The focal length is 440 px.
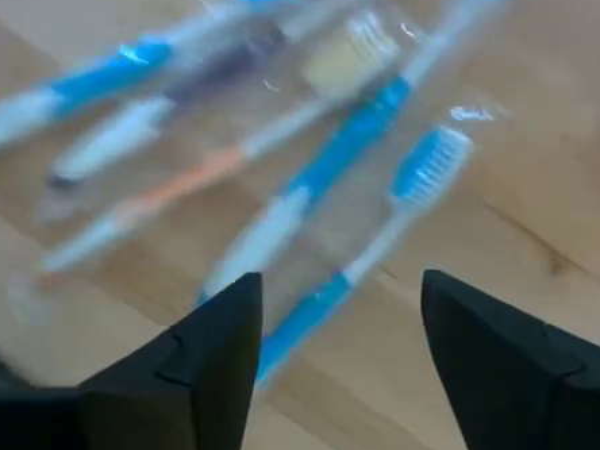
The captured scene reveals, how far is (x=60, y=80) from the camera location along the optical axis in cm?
18.4

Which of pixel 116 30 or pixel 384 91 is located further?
pixel 116 30

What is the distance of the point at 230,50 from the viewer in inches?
6.47

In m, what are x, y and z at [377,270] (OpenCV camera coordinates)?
(0.031, 0.018, 0.175)

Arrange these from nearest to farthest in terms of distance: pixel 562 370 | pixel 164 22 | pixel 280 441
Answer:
1. pixel 562 370
2. pixel 164 22
3. pixel 280 441

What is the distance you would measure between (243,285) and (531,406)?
0.186ft

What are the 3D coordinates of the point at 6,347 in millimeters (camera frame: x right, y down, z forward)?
(-147, 62, 223)

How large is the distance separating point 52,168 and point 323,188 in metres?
0.124

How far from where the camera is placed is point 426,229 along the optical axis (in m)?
0.168

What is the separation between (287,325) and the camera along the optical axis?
0.607 ft

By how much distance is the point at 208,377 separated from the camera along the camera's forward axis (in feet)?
0.209

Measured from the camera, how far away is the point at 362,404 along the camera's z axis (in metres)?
0.188

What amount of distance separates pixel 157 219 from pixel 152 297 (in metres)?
0.036

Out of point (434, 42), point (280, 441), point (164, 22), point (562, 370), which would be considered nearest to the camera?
point (562, 370)

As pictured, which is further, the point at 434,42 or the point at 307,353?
the point at 307,353

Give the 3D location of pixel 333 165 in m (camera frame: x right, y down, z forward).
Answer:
(0.013, -0.023, 0.166)

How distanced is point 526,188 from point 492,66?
1.79 inches

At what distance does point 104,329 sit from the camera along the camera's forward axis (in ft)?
0.678

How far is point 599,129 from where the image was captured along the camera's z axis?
14.9cm

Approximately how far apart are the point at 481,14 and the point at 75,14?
164 millimetres

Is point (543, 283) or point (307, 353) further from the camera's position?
point (307, 353)

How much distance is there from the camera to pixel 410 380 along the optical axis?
0.597ft

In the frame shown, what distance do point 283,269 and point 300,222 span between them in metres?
0.022
